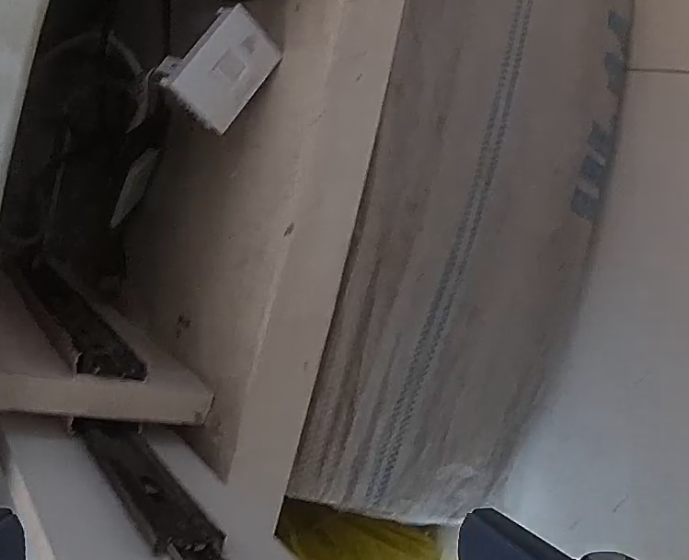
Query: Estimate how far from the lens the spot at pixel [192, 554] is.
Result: about 197 mm
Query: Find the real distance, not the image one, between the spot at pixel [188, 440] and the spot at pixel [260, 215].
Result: about 110 mm
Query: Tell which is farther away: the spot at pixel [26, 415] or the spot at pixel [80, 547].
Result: the spot at pixel [26, 415]
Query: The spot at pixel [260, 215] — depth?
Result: about 289 mm
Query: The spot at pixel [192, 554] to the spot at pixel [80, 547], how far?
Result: about 35 mm
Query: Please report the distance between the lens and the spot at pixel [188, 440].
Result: about 308 mm
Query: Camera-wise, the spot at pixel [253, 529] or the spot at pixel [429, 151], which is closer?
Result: the spot at pixel [253, 529]
